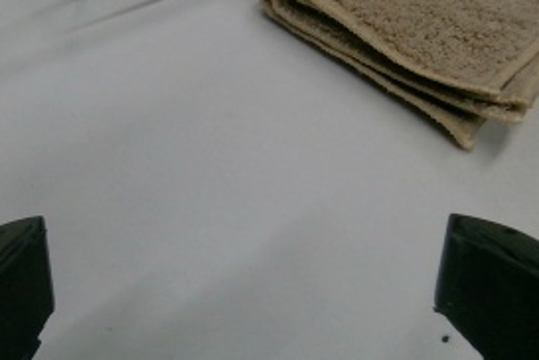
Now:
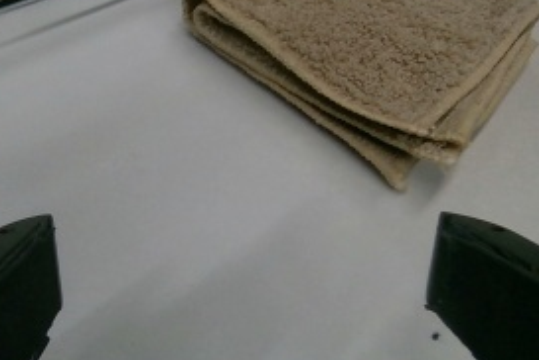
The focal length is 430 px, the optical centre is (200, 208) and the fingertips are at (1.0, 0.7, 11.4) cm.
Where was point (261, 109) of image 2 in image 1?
[336, 80]
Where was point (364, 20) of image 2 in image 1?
[425, 3]
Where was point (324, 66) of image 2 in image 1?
[397, 39]
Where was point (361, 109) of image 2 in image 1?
[434, 75]
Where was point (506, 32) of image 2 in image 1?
out of view
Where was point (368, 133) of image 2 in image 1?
[438, 98]
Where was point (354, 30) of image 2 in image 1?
[418, 11]
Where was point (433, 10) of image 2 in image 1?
out of view
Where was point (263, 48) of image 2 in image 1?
[340, 24]
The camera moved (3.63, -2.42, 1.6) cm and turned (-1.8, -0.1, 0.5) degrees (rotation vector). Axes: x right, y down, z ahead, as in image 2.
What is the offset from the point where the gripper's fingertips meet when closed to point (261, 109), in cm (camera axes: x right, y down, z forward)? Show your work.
Match in image 1: (336, 80)
Lens distortion: small
Corrected for the turn = (336, 80) rotated by (1.8, 0.1, -0.5) degrees = (337, 64)
Shift in x = 337 − 261 = 76 px
Pixels from centre = 337 − 200 = 137 px
Depth = (focal length × move right − pixels from centre × move ahead) ÷ shift = (430 × 3.63 − 137 × 1.6) ÷ 76 = (1560.9 − 219.2) ÷ 76 = 1341.7 ÷ 76 = 17.7 cm
Right of the camera = (x − centre x) × depth ÷ focal length = (261 − 200) × 17.7 ÷ 430 = 2.5 cm
Down from the camera = (y − centre y) × depth ÷ focal length = (109 − 208) × 17.7 ÷ 430 = -4.1 cm
From the fingertips = (right, down, depth) − fingertips = (2.5, -4.1, 17.7) − (1.0, 0.7, 11.4) = (1.5, -4.8, 6.3) cm
Between the fingers? no
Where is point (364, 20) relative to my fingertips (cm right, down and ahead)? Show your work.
Match in image 1: (425, 3)
Lens distortion: small
Corrected for the turn = (425, 3) rotated by (1.8, 0.1, -0.5) degrees = (428, -16)
Shift in x = 428 − 364 = 64 px
Pixels from centre = 428 − 200 = 228 px
Depth = (focal length × move right − pixels from centre × move ahead) ÷ shift = (430 × 3.63 − 228 × 1.6) ÷ 64 = (1560.9 − 364.8) ÷ 64 = 1196.1 ÷ 64 = 18.7 cm
Right of the camera = (x − centre x) × depth ÷ focal length = (364 − 200) × 18.7 ÷ 430 = 7.1 cm
Down from the camera = (y − centre y) × depth ÷ focal length = (20 − 208) × 18.7 ÷ 430 = -8.2 cm
From the fingertips = (right, down, depth) − fingertips = (7.1, -8.2, 18.7) − (1.0, 0.7, 11.4) = (6.1, -8.9, 7.3) cm
Between the fingers? no
